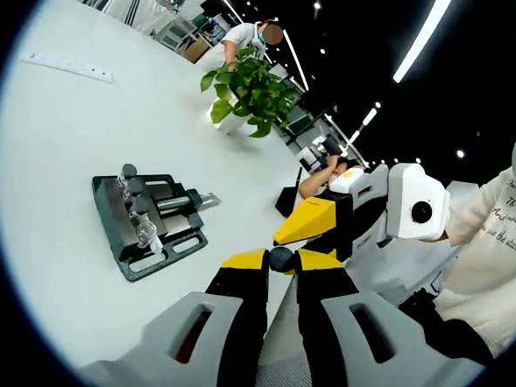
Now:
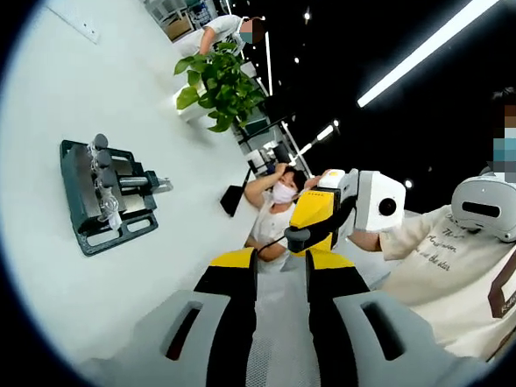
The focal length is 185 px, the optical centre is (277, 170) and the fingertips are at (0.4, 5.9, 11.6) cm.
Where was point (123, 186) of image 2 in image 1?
[162, 209]
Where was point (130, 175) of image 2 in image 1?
[171, 197]
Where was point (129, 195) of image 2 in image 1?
[170, 217]
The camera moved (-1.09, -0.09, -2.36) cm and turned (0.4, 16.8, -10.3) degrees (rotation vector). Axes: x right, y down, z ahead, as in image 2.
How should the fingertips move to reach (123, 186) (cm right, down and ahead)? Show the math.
In image 1: (162, 209)
Lens distortion: too large to triangulate
Estimated depth: about 17.3 cm
Right of the camera: about -19.4 cm
Down from the camera: about 2.0 cm
Offset = (right, down, depth) - fingertips = (-19.4, 2.0, 17.3) - (0.4, 5.9, 11.6) = (-19.8, -3.9, 5.7) cm
Would closing now pinch that exact spot? no
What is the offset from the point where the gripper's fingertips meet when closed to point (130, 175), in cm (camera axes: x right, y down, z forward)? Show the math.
In image 1: (171, 197)
Lens distortion: too large to triangulate
Estimated depth: about 19.9 cm
Right of the camera: about -20.6 cm
Down from the camera: about 0.7 cm
Offset = (right, down, depth) - fingertips = (-20.6, 0.7, 19.9) - (0.4, 5.9, 11.6) = (-21.0, -5.2, 8.3) cm
Would closing now pinch that exact spot? no
